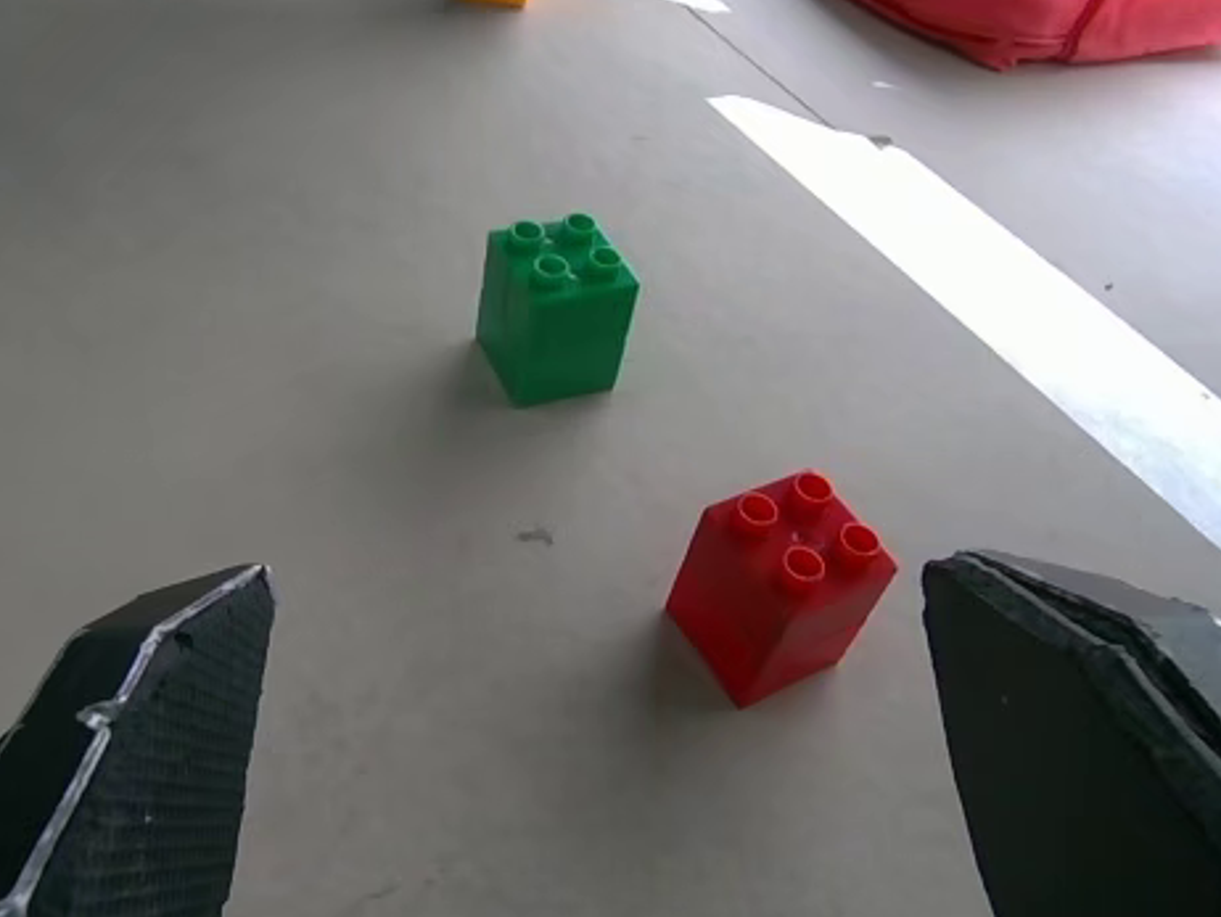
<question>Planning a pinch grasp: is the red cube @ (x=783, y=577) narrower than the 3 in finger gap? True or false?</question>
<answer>True.</answer>
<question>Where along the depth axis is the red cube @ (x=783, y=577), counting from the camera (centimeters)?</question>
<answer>I'd say 20.2 cm.</answer>
